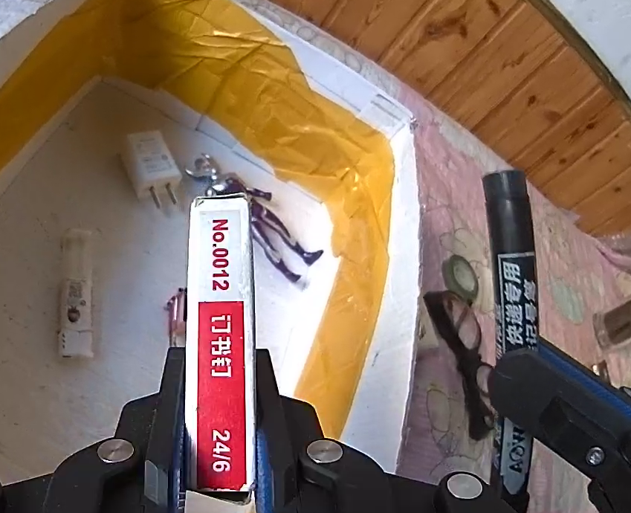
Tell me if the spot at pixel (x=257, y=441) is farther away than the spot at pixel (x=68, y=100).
No.
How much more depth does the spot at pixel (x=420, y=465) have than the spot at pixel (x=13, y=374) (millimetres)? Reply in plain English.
Approximately 129 millimetres.
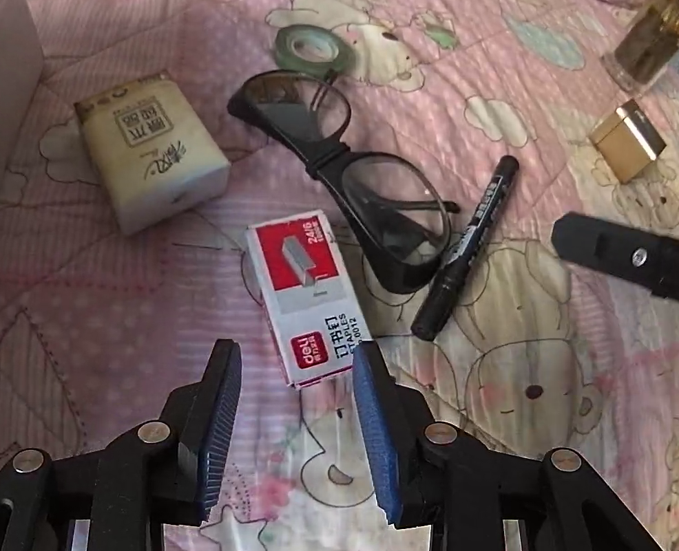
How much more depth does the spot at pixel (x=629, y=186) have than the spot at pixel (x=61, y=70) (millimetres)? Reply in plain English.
Approximately 107 millimetres.
